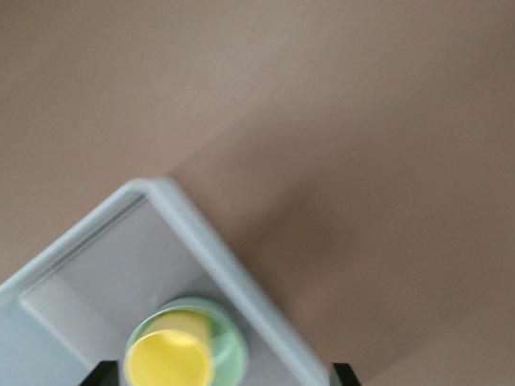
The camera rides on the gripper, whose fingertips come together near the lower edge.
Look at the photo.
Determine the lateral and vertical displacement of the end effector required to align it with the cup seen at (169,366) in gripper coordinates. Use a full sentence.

Aligning the claw with the cup seen at (169,366) in the gripper's frame takes 2.3 in to the left and 2.7 in down.

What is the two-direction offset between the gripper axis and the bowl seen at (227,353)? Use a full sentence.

The in-plane displacement from the gripper axis to the bowl seen at (227,353) amounts to 0.5 in to the left and 3.1 in down.

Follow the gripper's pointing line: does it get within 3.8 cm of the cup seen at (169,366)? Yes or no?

No.

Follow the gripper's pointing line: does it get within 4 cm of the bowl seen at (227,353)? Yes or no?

No.

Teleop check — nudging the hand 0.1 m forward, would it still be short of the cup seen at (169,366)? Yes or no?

Yes.

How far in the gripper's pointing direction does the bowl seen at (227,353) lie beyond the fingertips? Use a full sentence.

For the fingertips to be even with the bowl seen at (227,353), the arm must advance 7.9 in.

